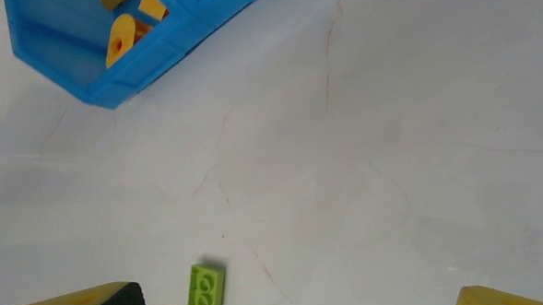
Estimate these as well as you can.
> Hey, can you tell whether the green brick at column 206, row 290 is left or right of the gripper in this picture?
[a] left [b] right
[a] left
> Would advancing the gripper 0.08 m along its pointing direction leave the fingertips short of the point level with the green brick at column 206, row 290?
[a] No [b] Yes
[b] Yes
